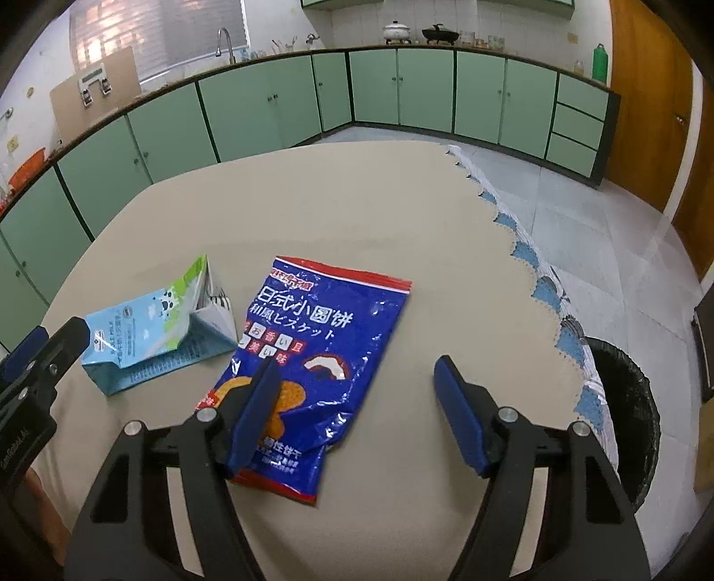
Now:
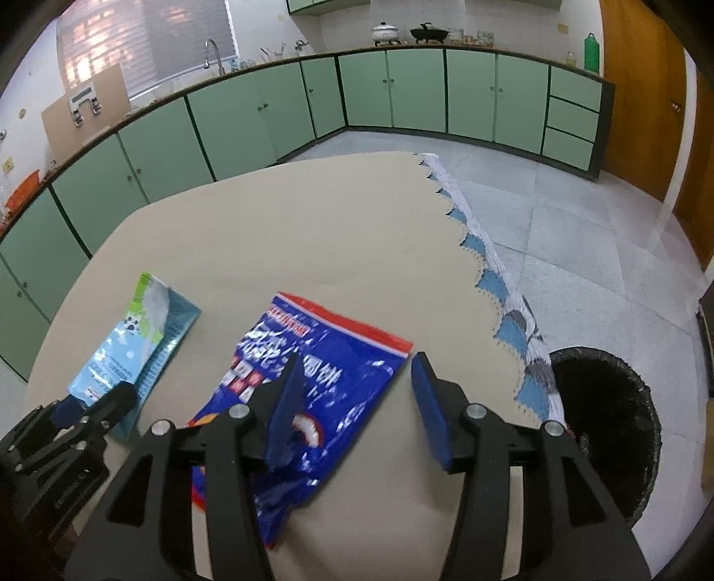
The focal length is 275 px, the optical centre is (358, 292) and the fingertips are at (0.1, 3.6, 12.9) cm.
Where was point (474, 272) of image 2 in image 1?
[508, 244]
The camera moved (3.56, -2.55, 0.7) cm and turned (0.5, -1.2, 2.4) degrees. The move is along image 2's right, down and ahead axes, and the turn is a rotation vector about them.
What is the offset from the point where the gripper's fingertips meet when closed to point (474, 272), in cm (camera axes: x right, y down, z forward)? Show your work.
Same point in image 1: (508, 244)
Lens distortion: too large to triangulate
Depth by eye ≈ 16.7 cm
Right of the camera ≈ 7.5 cm
Down from the camera ≈ -1.3 cm
Offset = (right, down, depth) - fingertips = (7.5, -1.3, 16.7) - (0.1, 3.6, 12.9) = (7.4, -4.9, 3.8) cm
If I closed now, would that point be between the fingertips? no
